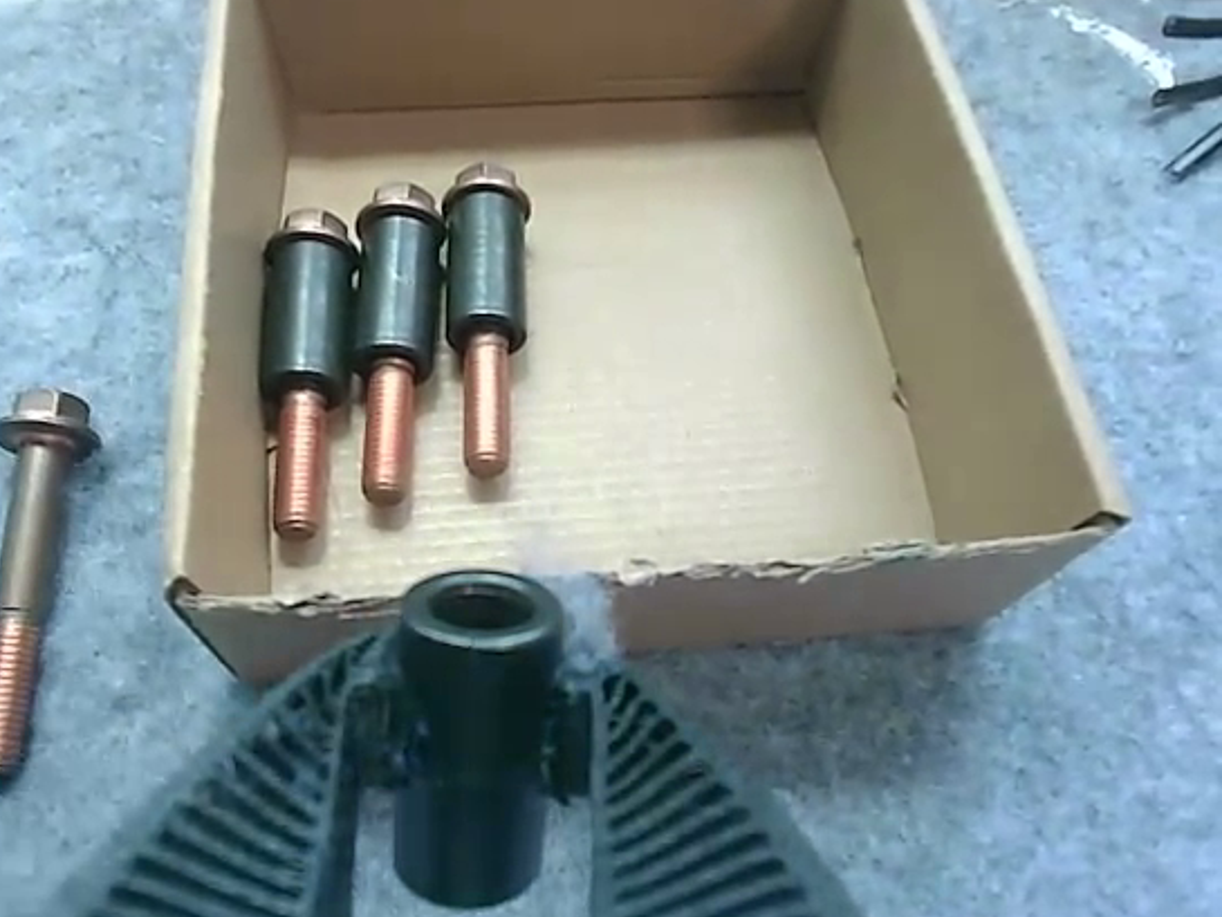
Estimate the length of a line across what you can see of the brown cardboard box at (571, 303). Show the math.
Physical span ≈ 15.2 cm
Endpoints: (183, 310), (1044, 295)
Apparent span = √((1044 - 183)² + (310 - 295)²) = 861 px
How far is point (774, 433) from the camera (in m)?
0.225
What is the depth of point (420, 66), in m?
0.254
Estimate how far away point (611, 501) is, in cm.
21.6
